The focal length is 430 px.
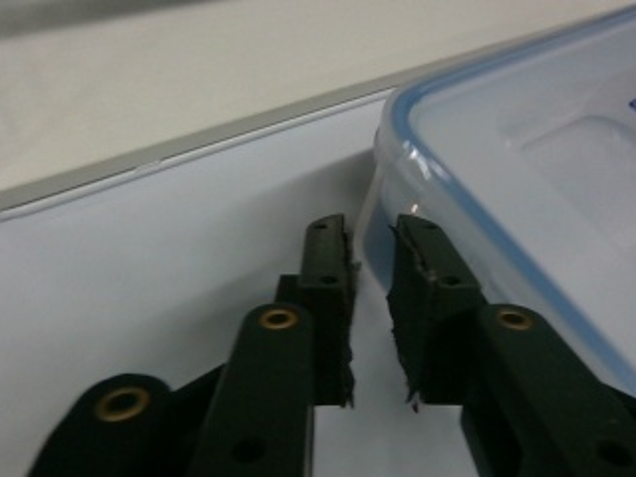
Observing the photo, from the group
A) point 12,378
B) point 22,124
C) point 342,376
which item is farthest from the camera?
point 22,124

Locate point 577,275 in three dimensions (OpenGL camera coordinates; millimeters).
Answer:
(104, -15, -169)

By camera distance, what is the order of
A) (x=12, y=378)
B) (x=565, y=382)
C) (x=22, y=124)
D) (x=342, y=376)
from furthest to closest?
(x=22, y=124) → (x=12, y=378) → (x=342, y=376) → (x=565, y=382)

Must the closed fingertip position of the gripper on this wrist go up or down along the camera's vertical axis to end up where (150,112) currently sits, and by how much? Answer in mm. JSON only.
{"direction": "up", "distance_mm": 56}

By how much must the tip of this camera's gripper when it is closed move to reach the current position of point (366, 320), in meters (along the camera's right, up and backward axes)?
(0.004, -0.022, -0.038)

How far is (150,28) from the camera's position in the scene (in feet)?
0.640

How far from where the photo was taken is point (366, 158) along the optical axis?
0.193 meters

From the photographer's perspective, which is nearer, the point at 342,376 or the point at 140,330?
the point at 342,376

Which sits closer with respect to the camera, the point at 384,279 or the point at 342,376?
the point at 342,376

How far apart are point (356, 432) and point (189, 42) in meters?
0.175

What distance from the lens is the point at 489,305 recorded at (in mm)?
76

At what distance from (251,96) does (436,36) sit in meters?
0.114

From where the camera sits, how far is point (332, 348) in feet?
0.259

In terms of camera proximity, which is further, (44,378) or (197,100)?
(197,100)

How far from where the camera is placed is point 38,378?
12.9 cm

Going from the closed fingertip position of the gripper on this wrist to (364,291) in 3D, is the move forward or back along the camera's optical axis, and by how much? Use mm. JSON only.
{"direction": "forward", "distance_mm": 45}

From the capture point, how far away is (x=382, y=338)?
0.150 m

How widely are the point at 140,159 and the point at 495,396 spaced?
0.147 meters

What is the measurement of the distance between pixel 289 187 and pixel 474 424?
12.3 cm

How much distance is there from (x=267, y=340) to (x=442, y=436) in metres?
0.095

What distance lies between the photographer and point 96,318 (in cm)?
14.0

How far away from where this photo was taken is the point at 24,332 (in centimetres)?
13.5

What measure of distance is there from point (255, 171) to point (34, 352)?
99 millimetres

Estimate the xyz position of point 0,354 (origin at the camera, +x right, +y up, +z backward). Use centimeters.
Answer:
(-9.5, -3.5, -13.1)

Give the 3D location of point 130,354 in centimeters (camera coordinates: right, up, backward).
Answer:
(-5.9, -3.7, -13.6)

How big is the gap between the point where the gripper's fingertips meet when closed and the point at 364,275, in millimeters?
50

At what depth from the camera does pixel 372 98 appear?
0.210m
